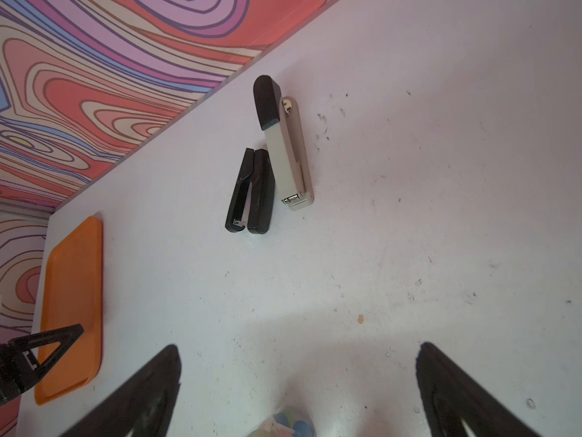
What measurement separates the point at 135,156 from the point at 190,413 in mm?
471

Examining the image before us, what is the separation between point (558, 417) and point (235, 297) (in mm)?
308

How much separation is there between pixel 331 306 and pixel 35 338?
17.30 inches

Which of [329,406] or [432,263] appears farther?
[329,406]

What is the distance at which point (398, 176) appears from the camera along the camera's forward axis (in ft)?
0.828

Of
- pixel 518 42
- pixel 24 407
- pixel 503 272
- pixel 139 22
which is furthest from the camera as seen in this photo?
pixel 24 407

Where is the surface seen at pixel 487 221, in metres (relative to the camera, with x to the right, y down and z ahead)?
(0.172, 0.002, 0.206)

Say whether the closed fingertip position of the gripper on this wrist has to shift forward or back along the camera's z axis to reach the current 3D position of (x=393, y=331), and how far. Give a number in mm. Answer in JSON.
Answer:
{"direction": "forward", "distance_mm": 129}

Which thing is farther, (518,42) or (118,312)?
(118,312)

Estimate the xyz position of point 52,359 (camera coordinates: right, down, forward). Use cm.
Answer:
(-36.0, 19.9, 38.6)

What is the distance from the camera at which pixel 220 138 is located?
0.414m

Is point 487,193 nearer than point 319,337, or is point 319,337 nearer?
point 487,193

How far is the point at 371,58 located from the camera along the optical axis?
30.0 cm

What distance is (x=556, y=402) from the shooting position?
16.3 centimetres

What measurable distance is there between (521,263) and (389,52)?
0.251m

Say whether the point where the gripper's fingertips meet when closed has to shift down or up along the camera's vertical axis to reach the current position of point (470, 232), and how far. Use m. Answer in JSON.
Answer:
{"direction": "up", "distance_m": 0.039}

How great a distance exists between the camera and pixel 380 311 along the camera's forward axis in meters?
0.234

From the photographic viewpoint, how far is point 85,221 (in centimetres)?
57.6

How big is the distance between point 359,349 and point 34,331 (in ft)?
2.611

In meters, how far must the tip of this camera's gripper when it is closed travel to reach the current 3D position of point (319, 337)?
0.179

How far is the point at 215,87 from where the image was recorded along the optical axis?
47.7 centimetres

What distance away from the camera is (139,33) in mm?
388

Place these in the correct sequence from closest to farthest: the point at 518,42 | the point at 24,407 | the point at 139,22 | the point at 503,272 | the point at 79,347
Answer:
1. the point at 503,272
2. the point at 518,42
3. the point at 139,22
4. the point at 79,347
5. the point at 24,407

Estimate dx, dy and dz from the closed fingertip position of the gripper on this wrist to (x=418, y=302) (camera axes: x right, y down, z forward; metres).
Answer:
(0.112, 0.021, 0.124)

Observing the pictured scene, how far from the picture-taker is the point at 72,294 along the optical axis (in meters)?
0.553

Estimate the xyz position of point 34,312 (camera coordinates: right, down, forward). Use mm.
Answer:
(-638, 219, 637)

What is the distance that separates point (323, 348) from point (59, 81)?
1.900 ft
